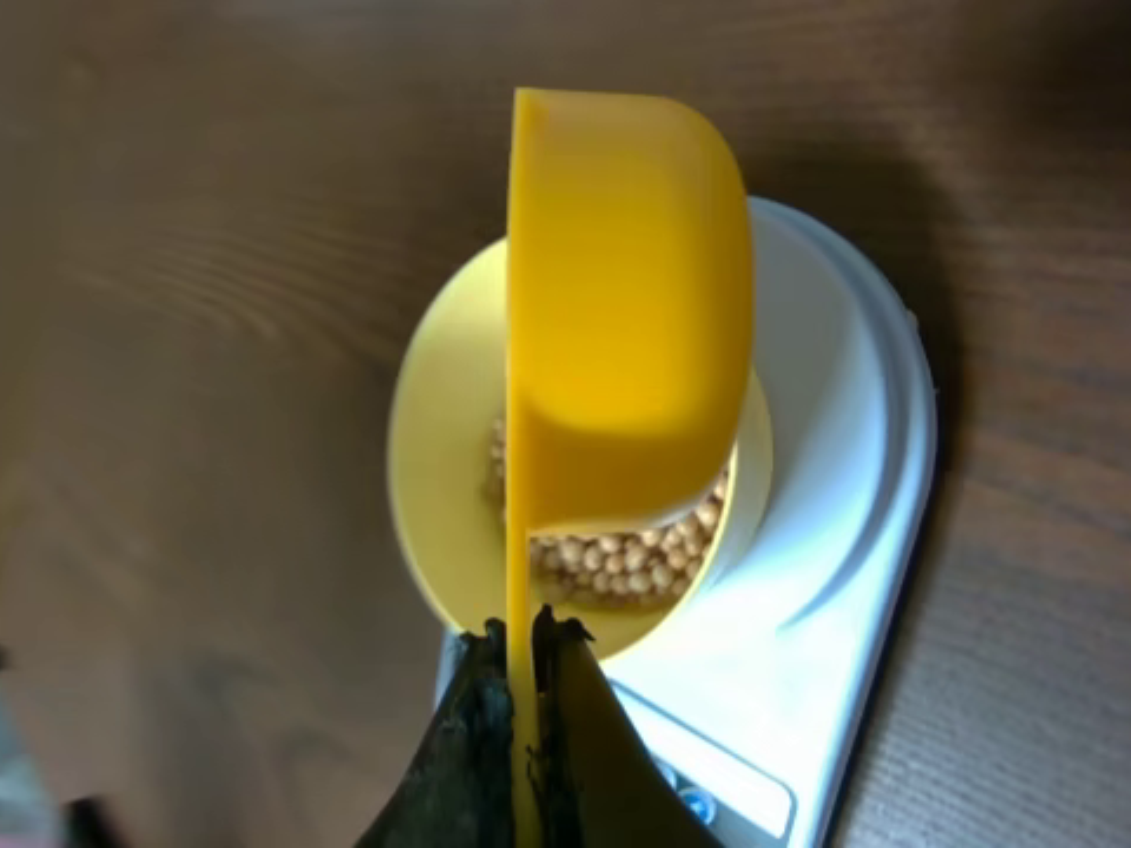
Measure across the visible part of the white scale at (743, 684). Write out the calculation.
Actual size ≈ 16.2 cm
Edge pixels: (702, 794), (867, 261)
Size in pixels = √((867 - 702)² + (794 - 261)²) = 558 px
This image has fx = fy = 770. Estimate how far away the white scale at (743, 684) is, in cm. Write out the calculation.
Depth = focal length × actual size / size in pixels = 770 × 16.2 / 558 = 22.4 cm
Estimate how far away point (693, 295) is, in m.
0.092
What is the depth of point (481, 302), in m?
0.233
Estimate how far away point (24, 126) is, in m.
0.768
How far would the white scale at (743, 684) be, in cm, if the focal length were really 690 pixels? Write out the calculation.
Depth = focal length × actual size / size in pixels = 690 × 16.2 / 558 = 20.0 cm
